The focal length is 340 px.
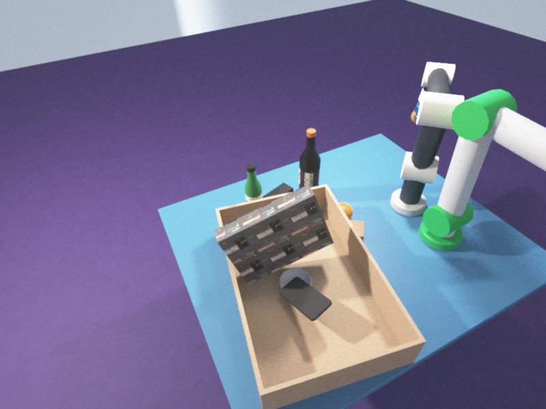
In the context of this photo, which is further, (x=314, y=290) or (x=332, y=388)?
(x=314, y=290)

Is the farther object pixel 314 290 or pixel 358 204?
pixel 358 204

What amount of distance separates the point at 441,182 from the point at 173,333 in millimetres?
1379

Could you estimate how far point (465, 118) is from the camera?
2.864ft

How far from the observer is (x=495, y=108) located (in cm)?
83.1

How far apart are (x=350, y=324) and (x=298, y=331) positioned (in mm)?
147

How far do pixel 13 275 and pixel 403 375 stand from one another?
6.869 ft

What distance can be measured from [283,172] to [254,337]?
28.98 inches

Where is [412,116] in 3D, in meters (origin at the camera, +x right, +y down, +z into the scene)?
(0.649, -0.411, 1.596)

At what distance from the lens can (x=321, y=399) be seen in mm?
828

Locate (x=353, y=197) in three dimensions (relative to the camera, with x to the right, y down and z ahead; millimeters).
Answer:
(314, -28, 1343)

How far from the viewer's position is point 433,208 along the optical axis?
1.084 meters

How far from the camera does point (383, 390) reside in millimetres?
1426

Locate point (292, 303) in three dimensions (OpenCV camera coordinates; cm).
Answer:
(5.5, 27.7, 96.5)

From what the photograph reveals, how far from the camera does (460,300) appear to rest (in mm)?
1003

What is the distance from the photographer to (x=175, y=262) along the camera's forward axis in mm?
1953

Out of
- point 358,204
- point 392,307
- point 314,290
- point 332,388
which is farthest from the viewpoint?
point 358,204

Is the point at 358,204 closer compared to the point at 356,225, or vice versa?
the point at 356,225

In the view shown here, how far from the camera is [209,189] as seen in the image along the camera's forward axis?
2.401m

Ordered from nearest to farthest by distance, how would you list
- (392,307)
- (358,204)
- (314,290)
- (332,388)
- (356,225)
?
(332,388) < (392,307) < (314,290) < (356,225) < (358,204)

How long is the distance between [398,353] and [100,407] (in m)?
1.281

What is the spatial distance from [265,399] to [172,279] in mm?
1234

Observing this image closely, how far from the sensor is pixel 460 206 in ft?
3.410
